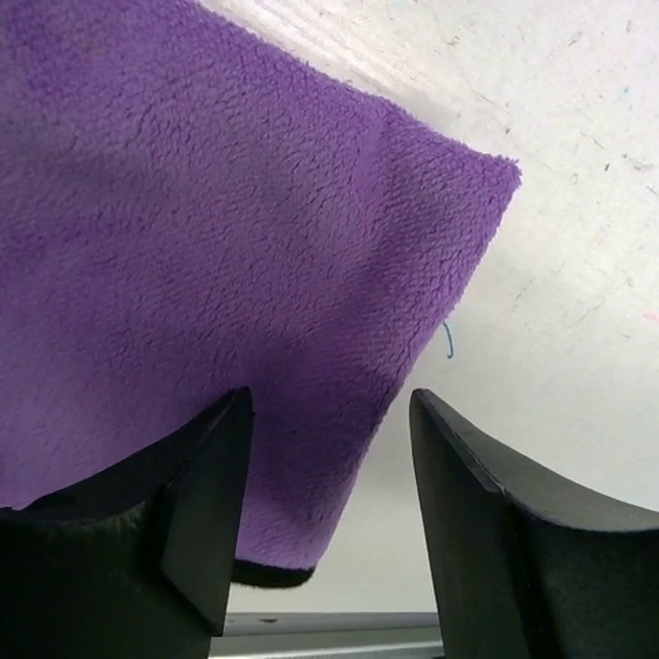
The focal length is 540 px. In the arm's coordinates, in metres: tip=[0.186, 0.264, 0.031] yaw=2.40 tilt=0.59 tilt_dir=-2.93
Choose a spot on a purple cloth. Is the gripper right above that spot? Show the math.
Purple cloth: at (194, 220)
Going straight down, the gripper lands at: (330, 403)
Error right in the picture: about -0.031 m
Error up in the picture: about 0.052 m
Picture right, in the arm's axes = (cos(yaw), sin(yaw)) = (cos(2.40), sin(2.40)) = (-0.737, 0.675)
Picture up, in the arm's axes = (-sin(yaw), cos(yaw)) = (-0.675, -0.737)
Move = error right * picture right + error up * picture up = -0.031 * (-0.737, 0.675) + 0.052 * (-0.675, -0.737) = (-0.012, -0.059) m
New position = tip + move = (0.186, 0.264) + (-0.012, -0.059) = (0.174, 0.205) m
Distance to move = sqrt((-0.012)^2 + (-0.059)^2) = 0.060 m
Lined up (within 0.02 m)? 0.060 >= 0.02, so no
